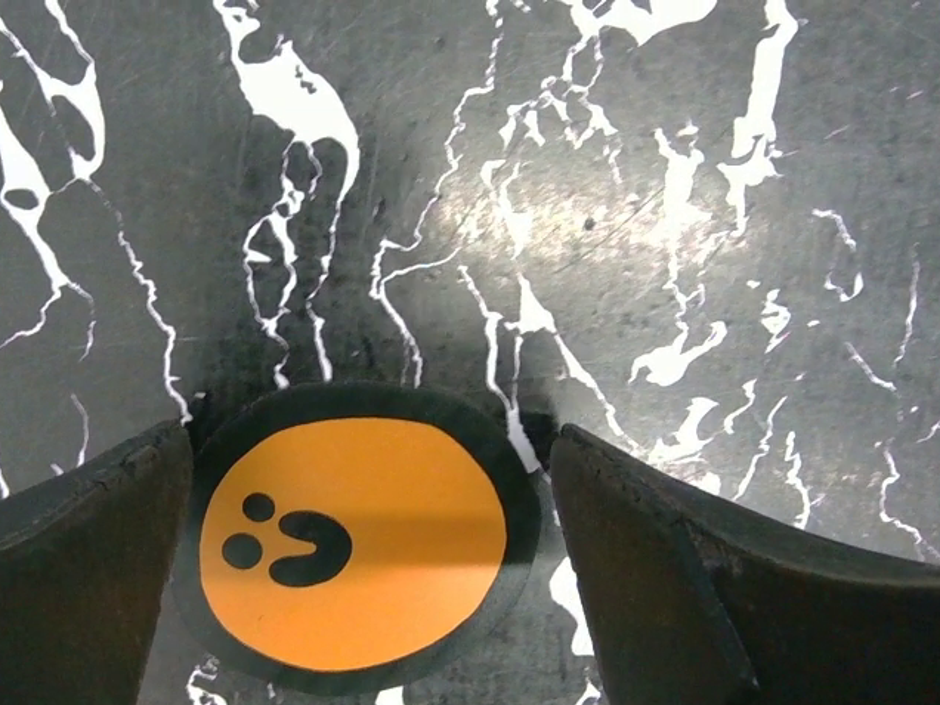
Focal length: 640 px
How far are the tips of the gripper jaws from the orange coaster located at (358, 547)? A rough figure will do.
3 centimeters

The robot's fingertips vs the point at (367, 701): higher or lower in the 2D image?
higher

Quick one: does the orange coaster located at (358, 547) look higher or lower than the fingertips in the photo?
lower

